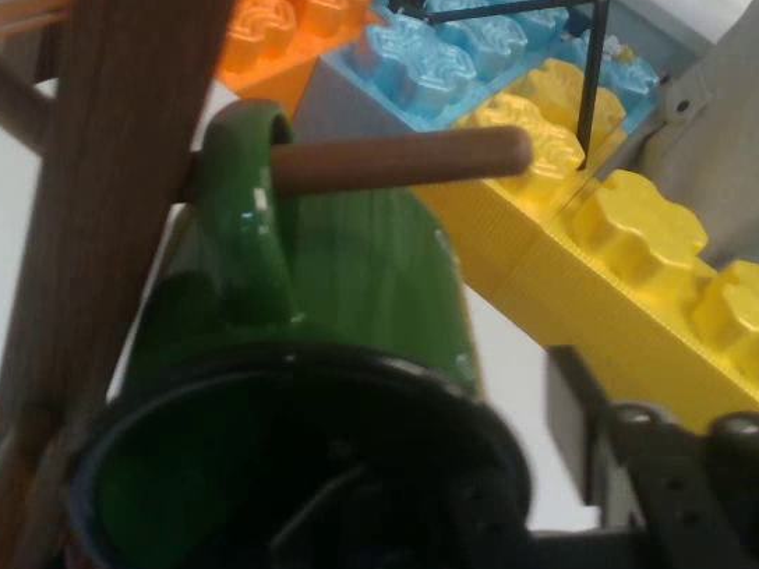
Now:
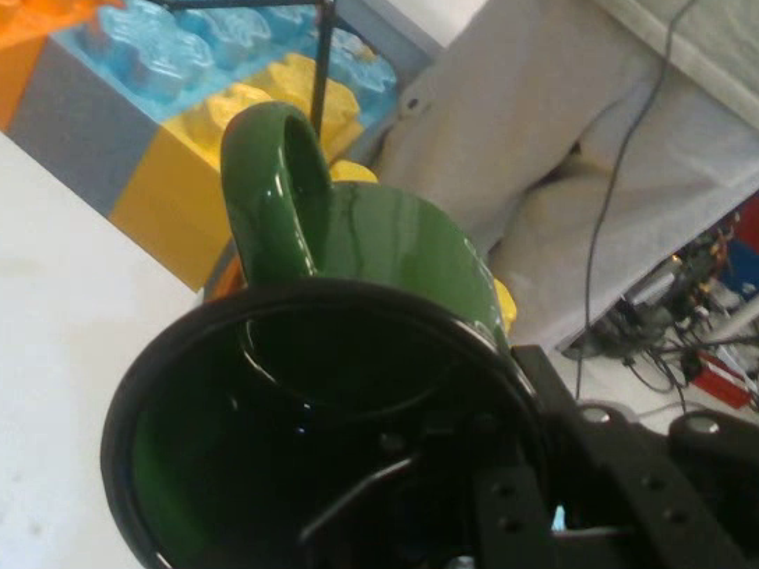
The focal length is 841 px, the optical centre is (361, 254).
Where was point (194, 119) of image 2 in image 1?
[462, 132]
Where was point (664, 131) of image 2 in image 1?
out of view
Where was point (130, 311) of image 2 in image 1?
hidden
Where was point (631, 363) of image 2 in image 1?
out of view
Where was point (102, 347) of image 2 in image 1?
hidden
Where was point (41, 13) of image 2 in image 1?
[312, 35]
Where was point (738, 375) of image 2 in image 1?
out of view
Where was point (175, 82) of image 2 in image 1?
[441, 96]
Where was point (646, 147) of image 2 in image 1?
out of view
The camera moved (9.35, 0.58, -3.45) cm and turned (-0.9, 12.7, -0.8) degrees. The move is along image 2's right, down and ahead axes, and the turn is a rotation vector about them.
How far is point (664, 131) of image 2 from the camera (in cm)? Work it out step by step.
Match in image 1: out of view, so can't triangulate
Estimated depth ≈ 101.9 cm
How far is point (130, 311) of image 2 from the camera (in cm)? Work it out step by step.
Match in image 1: hidden, so can't triangulate
Estimated depth ≈ 58.2 cm
